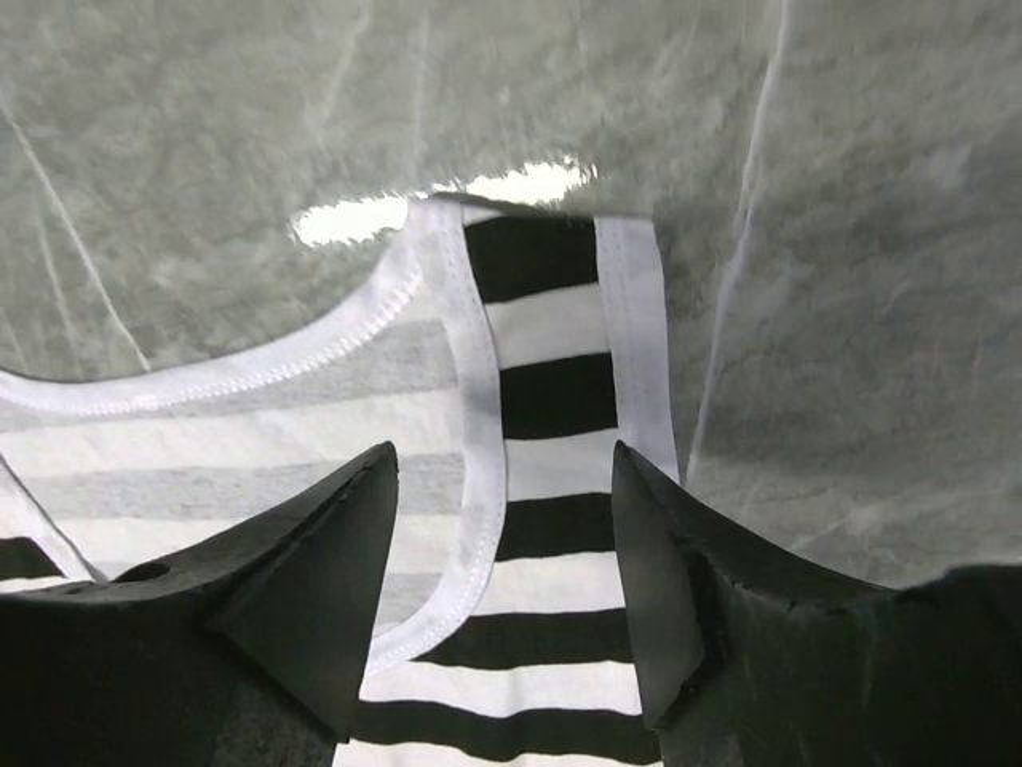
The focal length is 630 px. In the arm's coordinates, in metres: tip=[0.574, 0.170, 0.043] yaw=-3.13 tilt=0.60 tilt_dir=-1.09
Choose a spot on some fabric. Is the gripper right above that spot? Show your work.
Fabric: at (519, 355)
Spot straight below the gripper: (523, 430)
Offset right in the picture ≈ -0.001 m
Offset up in the picture ≈ 0.021 m
Picture right, in the arm's axes = (cos(yaw), sin(yaw)) = (cos(-3.13), sin(-3.13)) = (-1.000, -0.012)
Picture up, in the arm's axes = (-sin(yaw), cos(yaw)) = (0.012, -1.000)
Move = offset right × picture right + offset up × picture up = -0.001 × (-1.000, -0.012) + 0.021 × (0.012, -1.000) = (0.001, -0.021) m
Goal = tip + move = (0.574, 0.170) + (0.001, -0.021) = (0.575, 0.149) m
Length of the move = √(0.001² + (-0.021)²) = 0.021 m
Lined up (within 0.02 m)? 0.021 ≥ 0.02, so no
